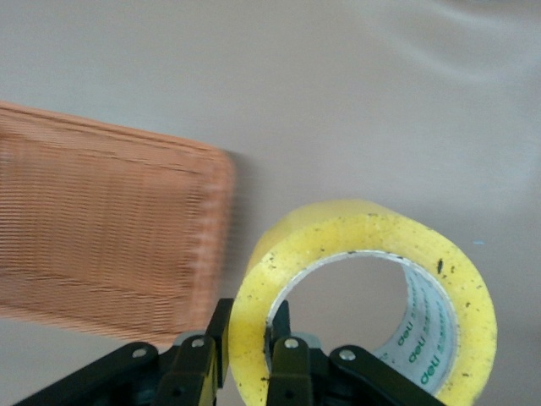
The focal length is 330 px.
Relative to the camera, is the tape at (363, 227) nearer than the spot at pixel (273, 80)? Return a boolean.
true
How far does the brown basket at (109, 227) lie from the point of view of this shot (m)? Leave out the unit.
0.430
How far from the camera would you say the spot at pixel (455, 131) is (m)? Leave out the unit.
0.435
Tell me the distance between the spot at pixel (261, 281) and the brown basket at (109, 227). (Unit: m) Leave out the unit.
0.369
Which one is farther, camera-wise: the spot at pixel (370, 289) or the spot at pixel (254, 353)?
spot at pixel (370, 289)
What depth would a depth sensor at the camera report for the spot at pixel (261, 281) (m)? Leave out the unit.
0.128
